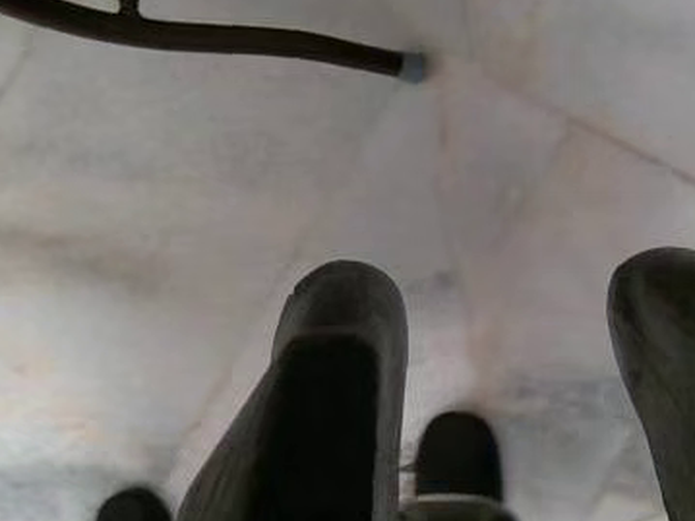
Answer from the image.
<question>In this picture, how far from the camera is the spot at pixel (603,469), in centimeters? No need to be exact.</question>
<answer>I'd say 62 cm.</answer>
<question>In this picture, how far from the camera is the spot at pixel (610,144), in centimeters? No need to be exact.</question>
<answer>I'd say 64 cm.</answer>
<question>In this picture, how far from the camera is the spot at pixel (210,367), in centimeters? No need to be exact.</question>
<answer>I'd say 68 cm.</answer>
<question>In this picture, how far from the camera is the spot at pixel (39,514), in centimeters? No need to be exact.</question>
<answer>I'd say 69 cm.</answer>
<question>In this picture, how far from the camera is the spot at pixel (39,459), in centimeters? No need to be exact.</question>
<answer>I'd say 70 cm.</answer>
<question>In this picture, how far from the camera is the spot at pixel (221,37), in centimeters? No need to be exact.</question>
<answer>I'd say 58 cm.</answer>
